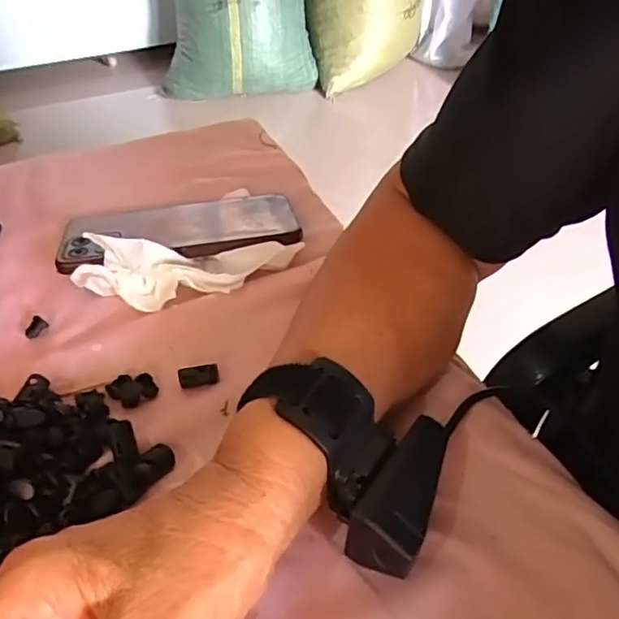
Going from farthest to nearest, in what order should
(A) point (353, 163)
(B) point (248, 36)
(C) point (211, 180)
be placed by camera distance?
(A) point (353, 163) → (B) point (248, 36) → (C) point (211, 180)

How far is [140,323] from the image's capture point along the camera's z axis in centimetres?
34.7

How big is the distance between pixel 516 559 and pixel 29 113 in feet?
6.085

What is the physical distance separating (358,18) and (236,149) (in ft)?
4.248

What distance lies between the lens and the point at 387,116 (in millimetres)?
1734

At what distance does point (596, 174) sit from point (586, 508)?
172 mm

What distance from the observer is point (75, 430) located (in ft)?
0.931

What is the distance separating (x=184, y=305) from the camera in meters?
0.353

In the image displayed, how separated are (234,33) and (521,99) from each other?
4.677 ft

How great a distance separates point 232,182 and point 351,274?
20.3 centimetres

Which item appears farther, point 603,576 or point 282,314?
point 282,314

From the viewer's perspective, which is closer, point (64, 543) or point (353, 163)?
point (64, 543)

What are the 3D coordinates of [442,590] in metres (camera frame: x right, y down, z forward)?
(0.058, 0.123, 0.248)

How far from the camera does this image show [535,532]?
0.268 meters

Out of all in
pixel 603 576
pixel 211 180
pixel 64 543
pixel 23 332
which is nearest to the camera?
pixel 64 543

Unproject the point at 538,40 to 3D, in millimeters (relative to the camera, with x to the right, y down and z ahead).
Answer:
(106, -125, 264)

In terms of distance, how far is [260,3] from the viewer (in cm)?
148.9

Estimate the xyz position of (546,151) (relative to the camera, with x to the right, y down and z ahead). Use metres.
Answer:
(0.125, -0.083, 0.299)

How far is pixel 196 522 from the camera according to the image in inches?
7.73

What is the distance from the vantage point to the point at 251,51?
5.121 feet

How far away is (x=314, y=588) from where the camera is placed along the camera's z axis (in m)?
0.250

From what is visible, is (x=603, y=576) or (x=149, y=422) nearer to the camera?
(x=603, y=576)

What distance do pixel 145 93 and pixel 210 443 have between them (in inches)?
67.41
